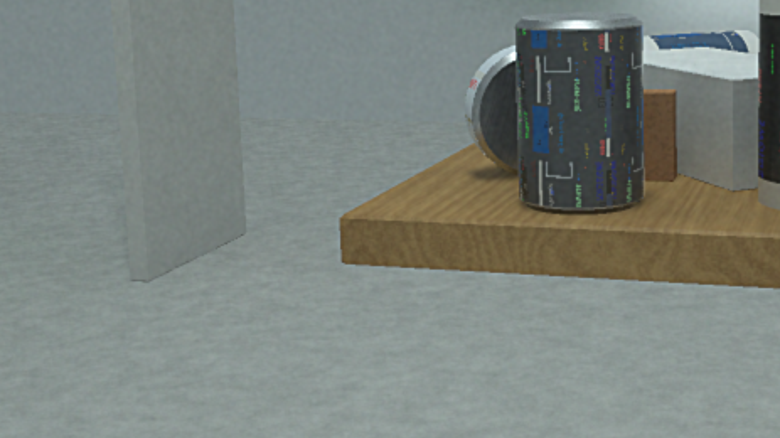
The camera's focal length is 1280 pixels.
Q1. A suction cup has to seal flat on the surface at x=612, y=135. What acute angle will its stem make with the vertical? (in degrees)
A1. 90

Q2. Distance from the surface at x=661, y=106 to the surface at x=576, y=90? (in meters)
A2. 0.112

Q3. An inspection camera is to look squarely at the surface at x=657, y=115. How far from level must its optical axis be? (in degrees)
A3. 0

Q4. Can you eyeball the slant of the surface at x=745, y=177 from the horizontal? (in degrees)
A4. 90

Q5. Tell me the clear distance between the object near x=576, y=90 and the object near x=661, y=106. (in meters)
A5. 0.034

